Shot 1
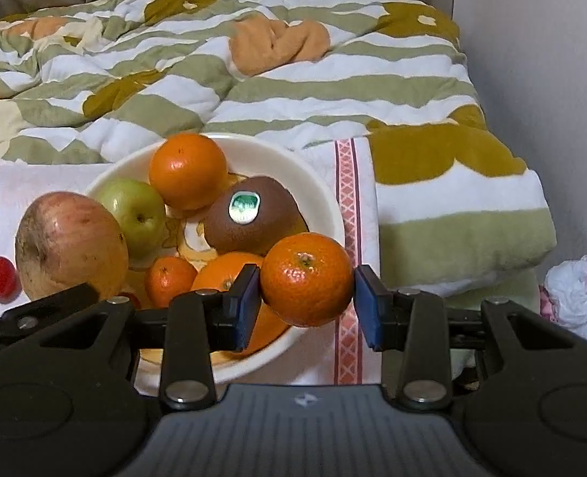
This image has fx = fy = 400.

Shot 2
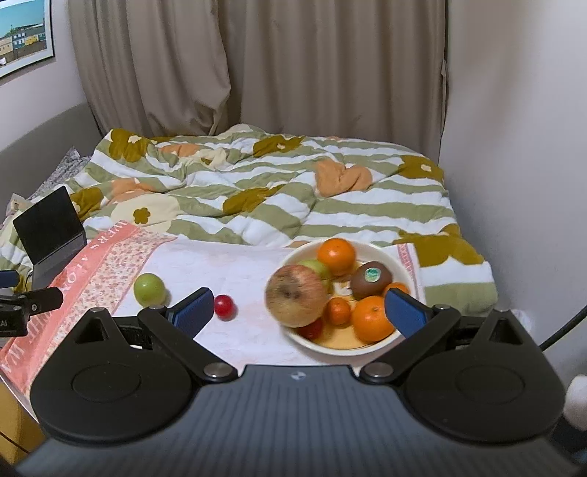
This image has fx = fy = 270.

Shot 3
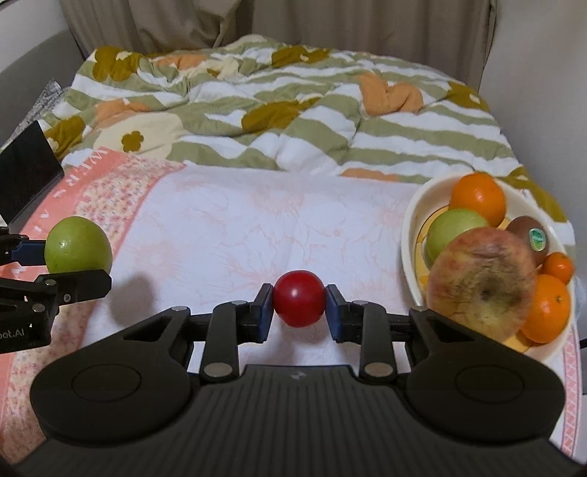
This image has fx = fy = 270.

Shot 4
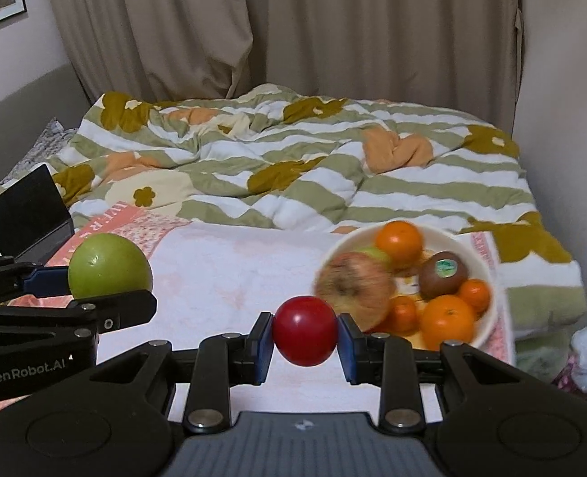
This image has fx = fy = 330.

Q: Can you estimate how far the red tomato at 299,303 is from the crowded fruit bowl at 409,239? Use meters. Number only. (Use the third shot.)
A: 0.110
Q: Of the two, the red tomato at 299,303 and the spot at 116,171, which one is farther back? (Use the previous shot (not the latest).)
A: spot at 116,171
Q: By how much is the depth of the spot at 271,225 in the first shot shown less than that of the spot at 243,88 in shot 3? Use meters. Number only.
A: 0.516
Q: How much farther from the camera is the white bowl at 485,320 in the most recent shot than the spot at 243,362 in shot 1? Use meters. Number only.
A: 0.092
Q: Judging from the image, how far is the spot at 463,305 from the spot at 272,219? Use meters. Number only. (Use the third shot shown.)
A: 0.176
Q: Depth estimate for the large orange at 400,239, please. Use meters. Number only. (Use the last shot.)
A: 0.367
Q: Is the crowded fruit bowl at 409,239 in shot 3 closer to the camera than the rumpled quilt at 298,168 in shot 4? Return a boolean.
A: true
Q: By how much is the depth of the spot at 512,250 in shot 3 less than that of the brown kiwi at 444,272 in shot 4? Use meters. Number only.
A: 0.220
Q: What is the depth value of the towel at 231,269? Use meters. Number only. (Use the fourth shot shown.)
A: 0.428
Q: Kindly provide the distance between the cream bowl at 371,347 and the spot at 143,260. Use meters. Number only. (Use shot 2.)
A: 0.418
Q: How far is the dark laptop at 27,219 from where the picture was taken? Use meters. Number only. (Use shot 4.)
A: 0.828
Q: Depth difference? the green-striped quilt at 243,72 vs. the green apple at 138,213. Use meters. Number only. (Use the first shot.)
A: 0.507
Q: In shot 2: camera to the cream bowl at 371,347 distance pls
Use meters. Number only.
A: 0.289
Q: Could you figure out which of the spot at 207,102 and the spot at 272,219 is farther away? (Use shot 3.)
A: spot at 207,102
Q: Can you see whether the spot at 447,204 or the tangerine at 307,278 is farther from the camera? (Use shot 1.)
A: spot at 447,204
